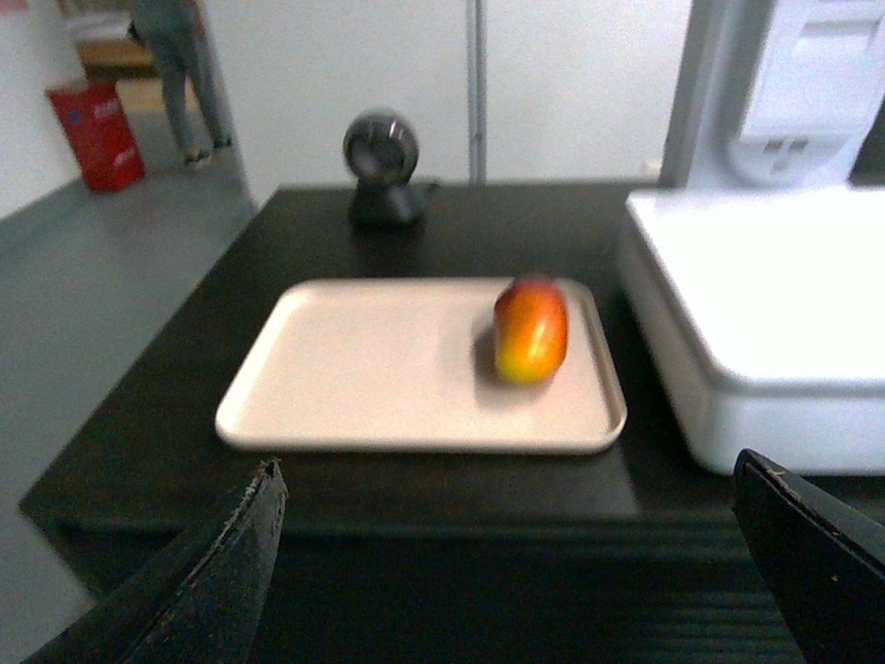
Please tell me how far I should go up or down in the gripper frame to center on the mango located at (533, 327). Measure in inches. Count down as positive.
5.3
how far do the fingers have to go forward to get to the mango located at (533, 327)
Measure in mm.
298
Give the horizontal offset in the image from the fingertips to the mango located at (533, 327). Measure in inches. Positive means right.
2.1
